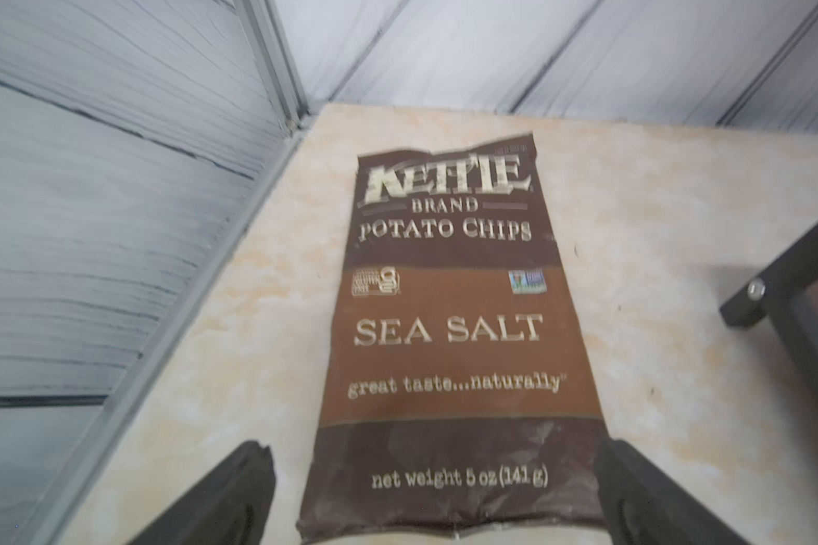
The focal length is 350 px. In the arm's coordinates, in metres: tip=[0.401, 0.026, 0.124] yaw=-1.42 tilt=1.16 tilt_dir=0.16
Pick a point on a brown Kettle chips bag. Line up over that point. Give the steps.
Brown Kettle chips bag: at (451, 325)
Going straight down, the gripper lands at: (422, 489)
Error right in the picture ≈ 0.019 m
Error up in the picture ≈ 0.078 m
Picture right, in the arm's axes = (cos(yaw), sin(yaw)) = (cos(-1.42), sin(-1.42)) = (0.150, -0.989)
Picture up, in the arm's axes = (-sin(yaw), cos(yaw)) = (0.989, 0.150)
Move = error right * picture right + error up * picture up = 0.019 * (0.150, -0.989) + 0.078 * (0.989, 0.150) = (0.080, -0.007) m
Goal = tip + move = (0.401, 0.026) + (0.080, -0.007) = (0.481, 0.019) m
Length of the move = sqrt(0.080^2 + (-0.007)^2) = 0.080 m
Lined up before the move (within 0.02 m)? 0.080 >= 0.02, so no
